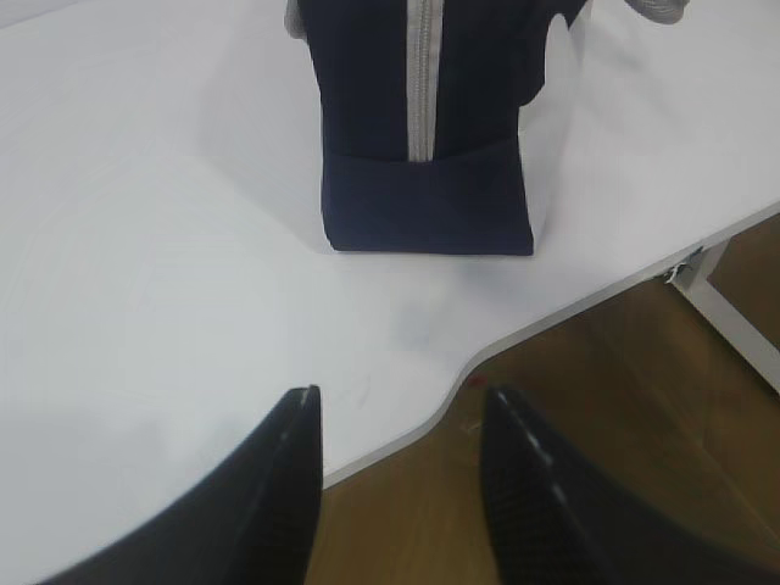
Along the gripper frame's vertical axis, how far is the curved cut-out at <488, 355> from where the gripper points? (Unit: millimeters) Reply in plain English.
For the arm to point straight at the curved cut-out at <488, 355>, its up/down shift in the tool frame is 84 millimeters down.
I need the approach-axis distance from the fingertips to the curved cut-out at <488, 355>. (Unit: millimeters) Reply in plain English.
The along-axis distance from the fingertips to the curved cut-out at <488, 355> works out to 183 millimeters.
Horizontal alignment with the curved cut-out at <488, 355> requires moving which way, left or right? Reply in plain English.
Relative to the gripper, the curved cut-out at <488, 355> is on the right.
